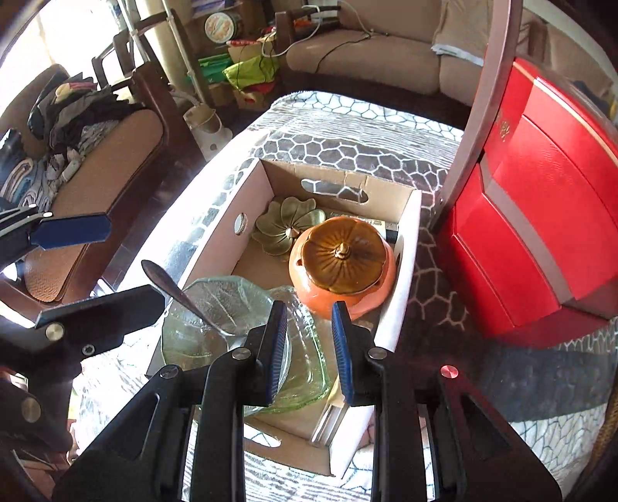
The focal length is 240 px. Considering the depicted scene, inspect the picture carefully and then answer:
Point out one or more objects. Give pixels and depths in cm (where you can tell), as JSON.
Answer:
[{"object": "green flower-shaped dish", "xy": [286, 226], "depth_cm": 27.5}, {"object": "tall red gift box", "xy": [541, 216]}, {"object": "green glass plate", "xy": [193, 342]}, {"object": "metal spoon", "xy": [174, 292], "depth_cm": 14.9}, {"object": "cardboard box", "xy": [216, 247], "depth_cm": 21.8}, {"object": "orange lidded pot", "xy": [342, 267], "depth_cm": 17.6}]

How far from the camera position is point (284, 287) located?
0.228 m

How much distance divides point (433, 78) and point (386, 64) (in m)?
0.179

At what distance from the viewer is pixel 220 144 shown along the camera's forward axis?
3.347 ft

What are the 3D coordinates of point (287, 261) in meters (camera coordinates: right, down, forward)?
(-0.022, 0.013, 0.256)

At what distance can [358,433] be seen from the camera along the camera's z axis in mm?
117

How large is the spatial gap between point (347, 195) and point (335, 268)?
0.111 meters

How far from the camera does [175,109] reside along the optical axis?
0.637 metres

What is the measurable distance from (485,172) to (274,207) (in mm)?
229

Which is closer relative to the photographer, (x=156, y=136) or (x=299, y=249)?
(x=299, y=249)

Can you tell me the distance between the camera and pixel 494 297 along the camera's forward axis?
16.1cm

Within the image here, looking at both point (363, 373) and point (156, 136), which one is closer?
point (363, 373)

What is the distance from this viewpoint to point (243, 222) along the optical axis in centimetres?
25.2

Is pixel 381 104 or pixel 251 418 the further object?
pixel 381 104

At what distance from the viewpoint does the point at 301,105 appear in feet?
1.374

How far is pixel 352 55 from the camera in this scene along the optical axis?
0.659 meters

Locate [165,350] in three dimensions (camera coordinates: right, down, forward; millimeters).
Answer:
(-102, 73, 138)

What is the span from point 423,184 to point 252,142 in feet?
0.925
